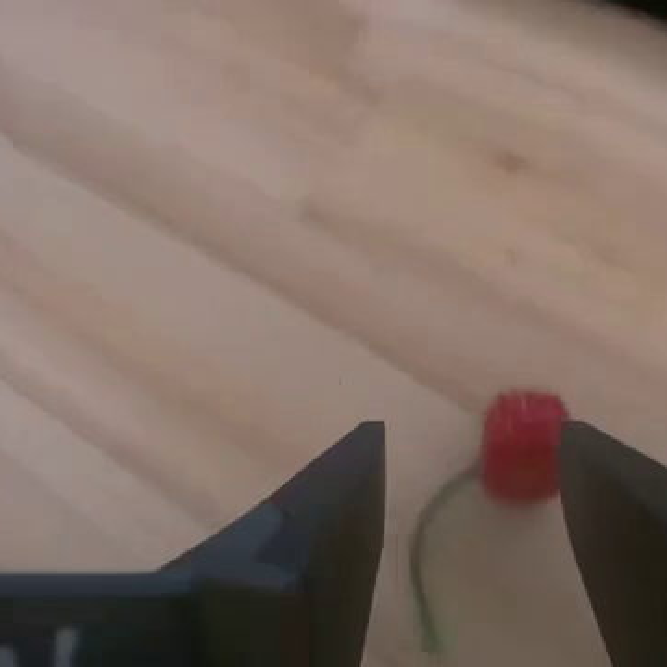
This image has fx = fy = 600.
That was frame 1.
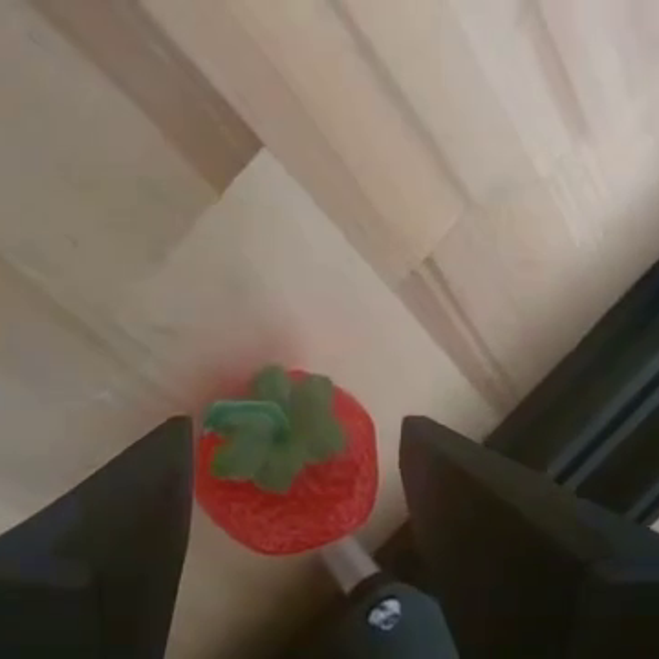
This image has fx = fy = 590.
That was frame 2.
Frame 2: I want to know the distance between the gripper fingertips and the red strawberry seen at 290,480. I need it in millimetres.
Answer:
10
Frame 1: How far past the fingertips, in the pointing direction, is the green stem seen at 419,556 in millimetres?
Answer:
13
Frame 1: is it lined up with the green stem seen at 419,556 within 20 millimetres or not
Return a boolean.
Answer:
false
